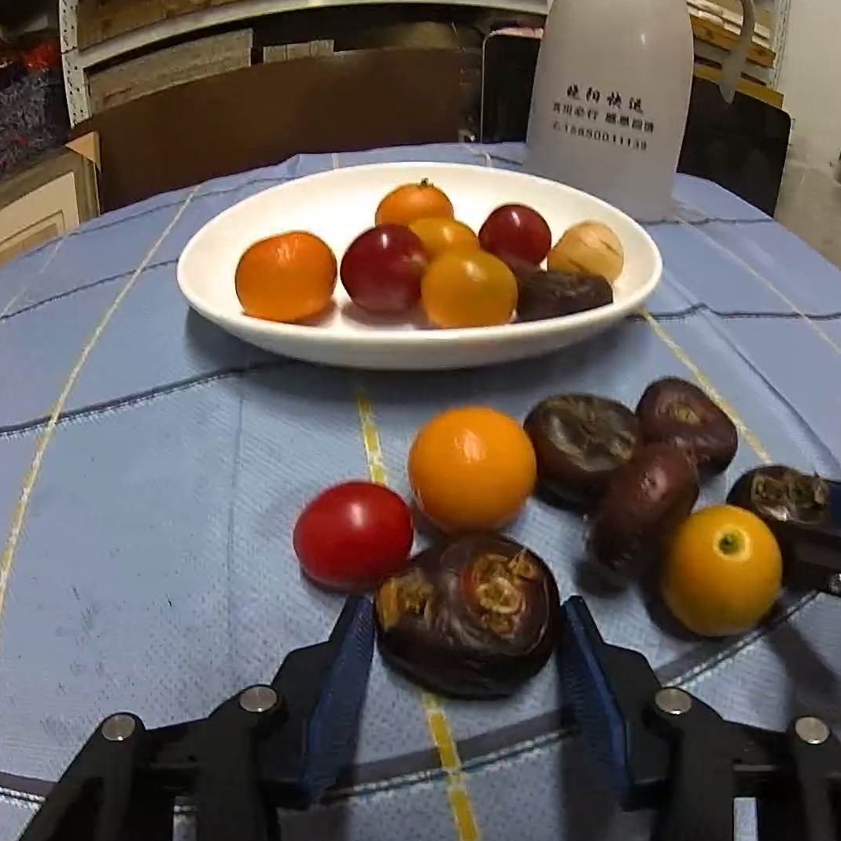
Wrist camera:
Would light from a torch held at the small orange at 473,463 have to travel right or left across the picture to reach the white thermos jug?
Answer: right
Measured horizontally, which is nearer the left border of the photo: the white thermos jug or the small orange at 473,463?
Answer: the small orange
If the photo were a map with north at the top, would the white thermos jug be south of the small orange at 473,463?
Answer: no
